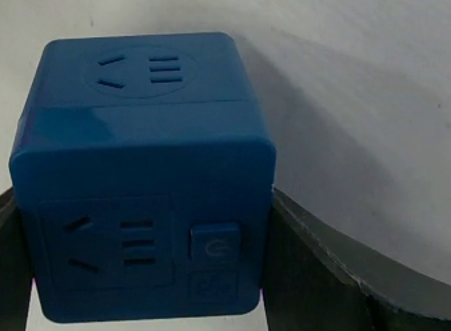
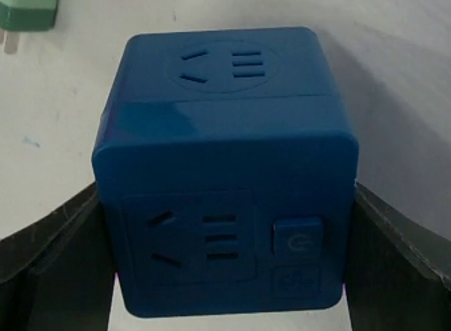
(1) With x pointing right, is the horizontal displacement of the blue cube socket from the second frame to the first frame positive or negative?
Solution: negative
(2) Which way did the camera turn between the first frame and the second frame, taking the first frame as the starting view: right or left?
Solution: left
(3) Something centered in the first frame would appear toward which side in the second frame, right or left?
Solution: right
